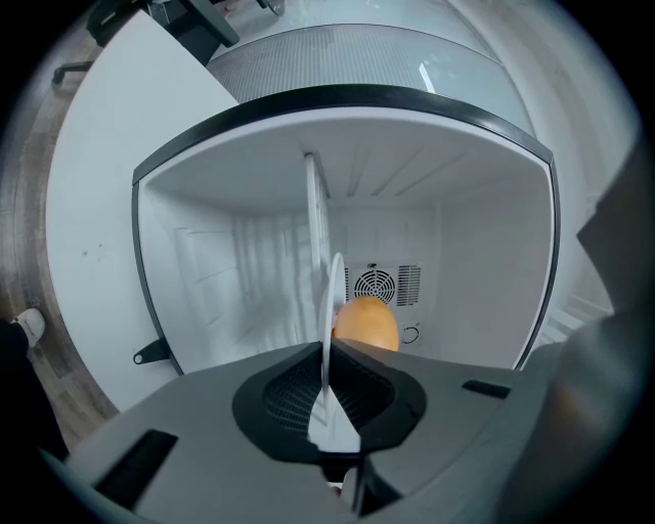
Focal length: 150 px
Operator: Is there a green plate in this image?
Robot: no
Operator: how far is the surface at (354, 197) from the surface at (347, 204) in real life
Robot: 29 mm
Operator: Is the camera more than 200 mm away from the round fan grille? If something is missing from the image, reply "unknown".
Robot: yes
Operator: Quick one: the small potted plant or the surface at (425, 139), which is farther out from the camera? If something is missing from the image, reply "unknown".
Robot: unknown
